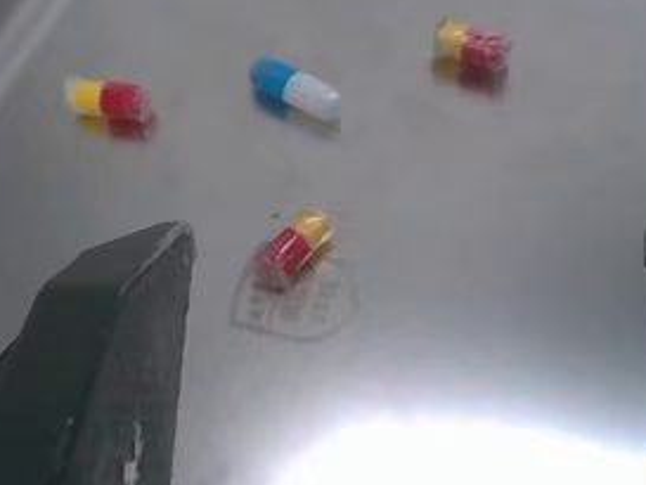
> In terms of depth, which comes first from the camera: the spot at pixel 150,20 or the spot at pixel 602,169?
The spot at pixel 602,169
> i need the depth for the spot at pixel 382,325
About 7.0 in
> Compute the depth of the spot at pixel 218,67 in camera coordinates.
About 8.6 in
